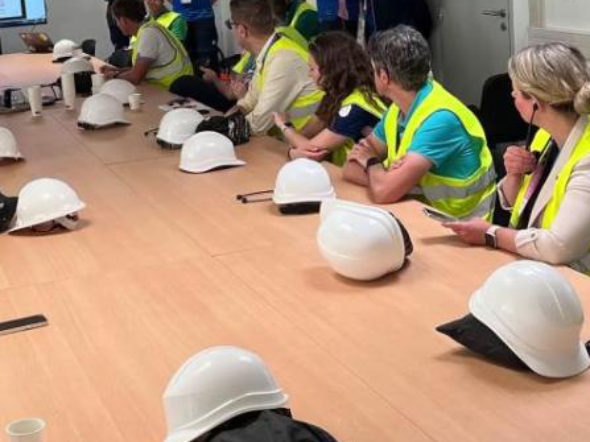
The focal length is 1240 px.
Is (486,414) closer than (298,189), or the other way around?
(486,414)

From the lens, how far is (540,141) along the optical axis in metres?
4.01

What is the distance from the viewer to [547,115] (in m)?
3.70

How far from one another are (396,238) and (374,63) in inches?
55.0

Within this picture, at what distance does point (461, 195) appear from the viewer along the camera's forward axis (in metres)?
4.47

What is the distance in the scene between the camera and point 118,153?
572 centimetres

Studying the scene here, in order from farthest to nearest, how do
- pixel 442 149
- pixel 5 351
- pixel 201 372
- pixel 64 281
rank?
pixel 442 149 > pixel 64 281 > pixel 5 351 > pixel 201 372

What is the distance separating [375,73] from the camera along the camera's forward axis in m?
4.73

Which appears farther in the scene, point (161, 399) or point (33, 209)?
point (33, 209)

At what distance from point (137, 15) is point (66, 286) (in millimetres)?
5374

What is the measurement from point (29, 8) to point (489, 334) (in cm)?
1213

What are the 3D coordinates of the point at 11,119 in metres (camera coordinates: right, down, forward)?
(-1.64, -0.59, 7.07)

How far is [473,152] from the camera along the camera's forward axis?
4.45 metres

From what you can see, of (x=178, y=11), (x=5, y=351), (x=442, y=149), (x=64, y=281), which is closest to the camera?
(x=5, y=351)

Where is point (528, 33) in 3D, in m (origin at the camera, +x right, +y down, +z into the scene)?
(1.46, -1.17, 7.91)

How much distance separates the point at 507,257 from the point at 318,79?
76.8 inches

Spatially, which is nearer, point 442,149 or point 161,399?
point 161,399

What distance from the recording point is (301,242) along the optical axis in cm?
390

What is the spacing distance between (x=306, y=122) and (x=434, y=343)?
3200mm

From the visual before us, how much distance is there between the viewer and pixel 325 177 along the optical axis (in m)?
4.27

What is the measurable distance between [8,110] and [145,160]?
2.10 metres

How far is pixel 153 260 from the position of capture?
3.81m

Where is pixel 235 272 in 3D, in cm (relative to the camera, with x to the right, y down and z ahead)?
(-17, 15, 362)
